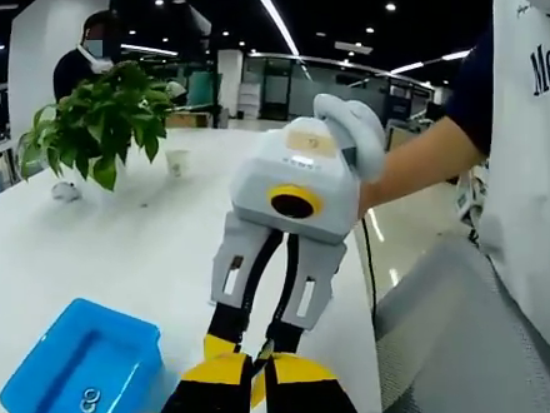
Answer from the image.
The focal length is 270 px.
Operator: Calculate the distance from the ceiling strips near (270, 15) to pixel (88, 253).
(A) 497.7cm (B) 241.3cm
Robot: (A) 497.7cm
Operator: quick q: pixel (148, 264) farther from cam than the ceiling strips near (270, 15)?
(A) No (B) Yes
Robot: (A) No
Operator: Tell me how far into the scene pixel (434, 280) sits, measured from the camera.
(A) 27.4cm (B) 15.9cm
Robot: (A) 27.4cm
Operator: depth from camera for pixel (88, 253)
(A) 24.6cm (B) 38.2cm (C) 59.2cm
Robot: (B) 38.2cm
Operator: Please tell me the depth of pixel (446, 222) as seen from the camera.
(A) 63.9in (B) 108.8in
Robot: (B) 108.8in
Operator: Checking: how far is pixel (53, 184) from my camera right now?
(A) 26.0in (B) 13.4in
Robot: (A) 26.0in
